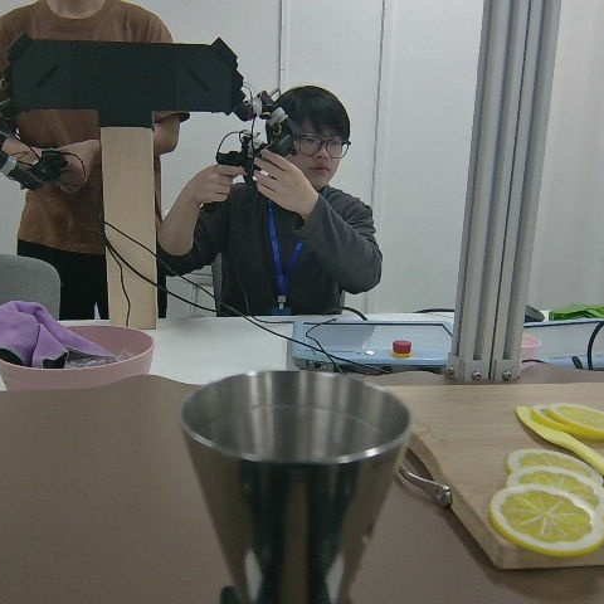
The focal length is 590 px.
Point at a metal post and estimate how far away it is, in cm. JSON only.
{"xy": [520, 28], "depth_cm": 52.2}
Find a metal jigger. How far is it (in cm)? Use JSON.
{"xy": [305, 434], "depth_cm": 17.5}
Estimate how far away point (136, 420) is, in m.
0.508
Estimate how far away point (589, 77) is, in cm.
229.4
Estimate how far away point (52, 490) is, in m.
0.398
